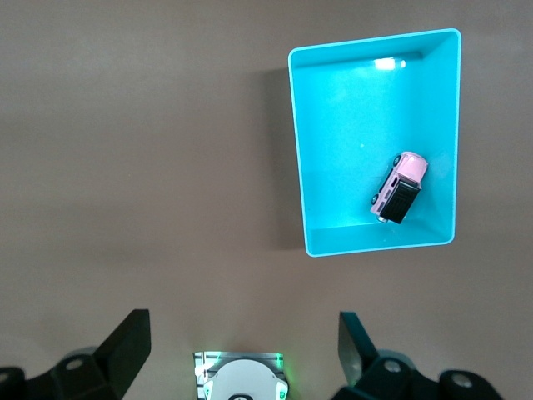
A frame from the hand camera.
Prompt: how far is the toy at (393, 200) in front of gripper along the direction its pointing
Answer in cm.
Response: 33.8 cm

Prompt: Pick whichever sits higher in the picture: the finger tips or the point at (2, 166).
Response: The point at (2, 166)

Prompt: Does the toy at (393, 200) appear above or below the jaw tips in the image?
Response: Above

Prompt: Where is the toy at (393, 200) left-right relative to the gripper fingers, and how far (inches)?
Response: Right: 8.2 in

